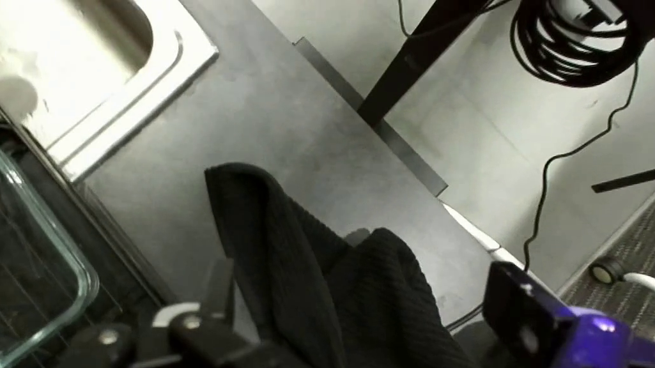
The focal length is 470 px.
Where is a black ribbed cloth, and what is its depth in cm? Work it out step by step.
Position in the image: (341, 304)
Edge pixels: (220, 237), (467, 355)
Size in pixels = √((467 − 220)² + (355 − 237)²) = 274 px
Actual size ≈ 24.5 cm
Distance = focal length × actual size ÷ size in pixels = 470 × 24.5 ÷ 274 = 42.0 cm
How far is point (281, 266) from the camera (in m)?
0.445
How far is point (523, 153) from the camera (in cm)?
147.8
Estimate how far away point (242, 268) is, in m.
0.461
